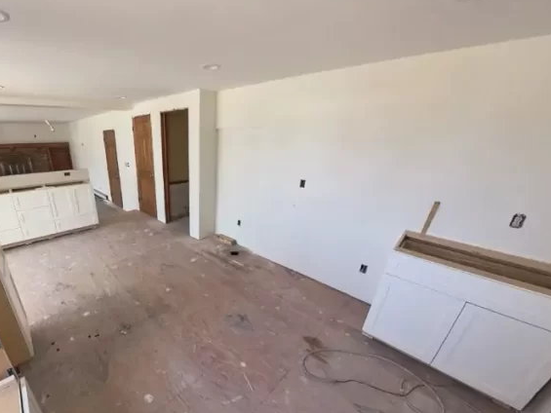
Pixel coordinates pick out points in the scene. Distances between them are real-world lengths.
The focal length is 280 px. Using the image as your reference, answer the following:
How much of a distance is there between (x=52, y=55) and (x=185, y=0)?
132 cm

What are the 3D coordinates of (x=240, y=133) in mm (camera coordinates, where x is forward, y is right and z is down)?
(3508, -587, -868)

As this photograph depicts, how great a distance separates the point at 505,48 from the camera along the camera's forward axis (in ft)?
7.73

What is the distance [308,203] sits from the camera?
3210 mm

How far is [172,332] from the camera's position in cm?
212

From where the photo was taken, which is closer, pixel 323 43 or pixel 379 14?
pixel 379 14

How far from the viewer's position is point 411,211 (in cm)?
278

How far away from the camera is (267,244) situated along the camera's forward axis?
356 centimetres

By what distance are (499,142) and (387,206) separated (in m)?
0.78

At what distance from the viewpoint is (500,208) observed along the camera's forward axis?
2.51m

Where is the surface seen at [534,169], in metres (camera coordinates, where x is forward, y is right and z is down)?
(2.39, 1.49, -0.19)

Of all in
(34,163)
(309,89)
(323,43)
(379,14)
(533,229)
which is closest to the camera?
(379,14)

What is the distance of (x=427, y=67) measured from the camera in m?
2.58

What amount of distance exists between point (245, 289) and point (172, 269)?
92cm

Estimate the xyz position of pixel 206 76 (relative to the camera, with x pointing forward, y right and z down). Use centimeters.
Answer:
(280, -82, -129)

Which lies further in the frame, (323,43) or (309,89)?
(309,89)

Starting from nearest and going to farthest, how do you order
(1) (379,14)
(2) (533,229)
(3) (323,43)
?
(1) (379,14) → (3) (323,43) → (2) (533,229)

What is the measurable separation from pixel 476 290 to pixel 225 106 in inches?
116

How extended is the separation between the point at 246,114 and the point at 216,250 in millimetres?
1758

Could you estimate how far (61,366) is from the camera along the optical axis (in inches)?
62.0

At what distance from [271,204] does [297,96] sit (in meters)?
1.17

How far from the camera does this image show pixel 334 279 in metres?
3.17

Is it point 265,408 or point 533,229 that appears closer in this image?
point 265,408
